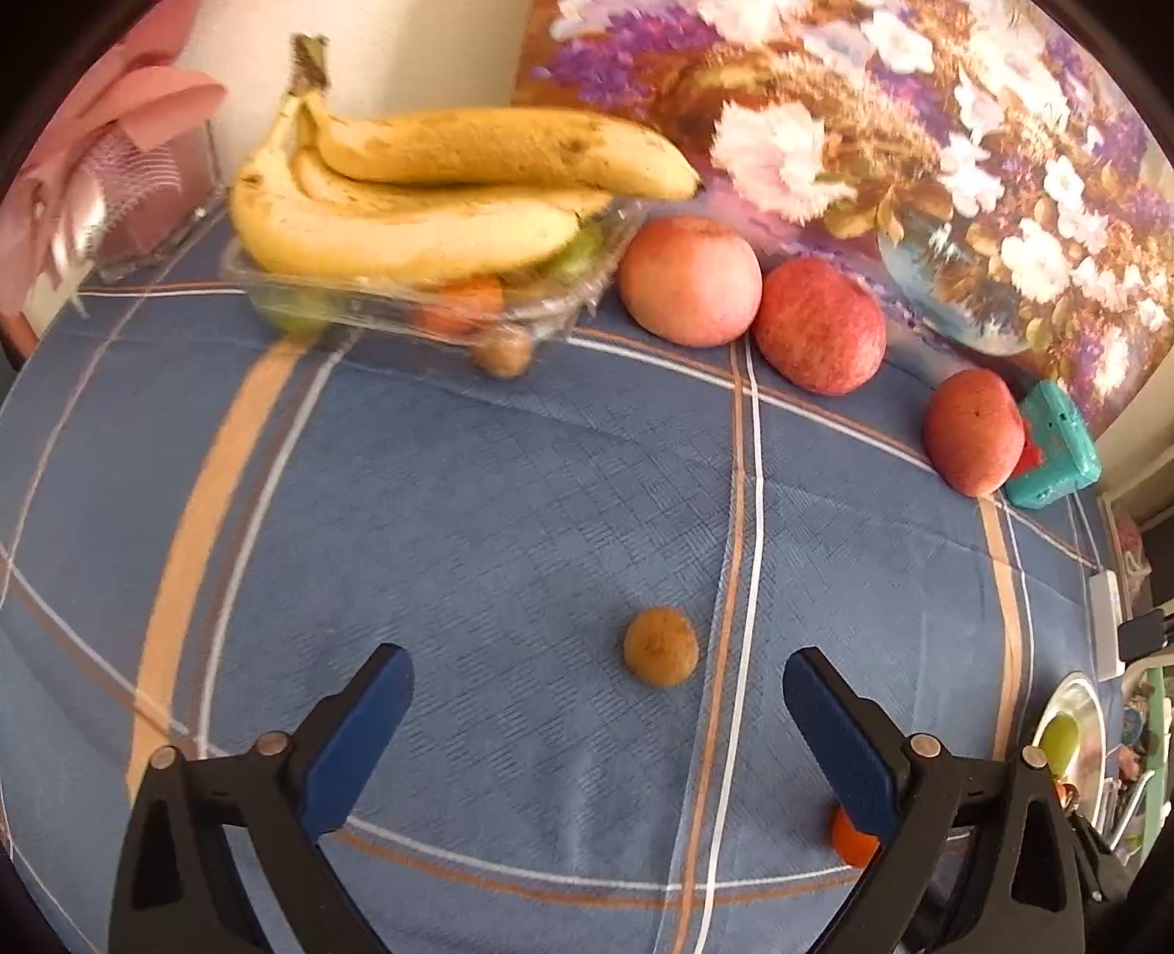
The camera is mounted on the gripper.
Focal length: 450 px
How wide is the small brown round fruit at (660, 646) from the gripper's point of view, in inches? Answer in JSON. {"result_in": 1.0}
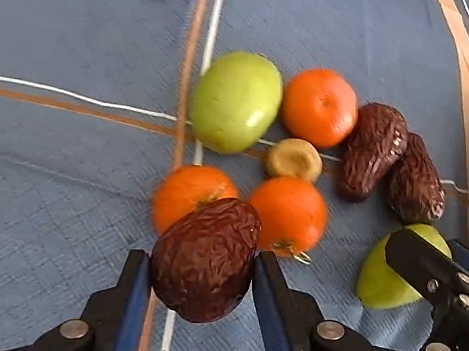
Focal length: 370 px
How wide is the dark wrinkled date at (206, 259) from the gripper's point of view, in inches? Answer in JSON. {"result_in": 1.6}
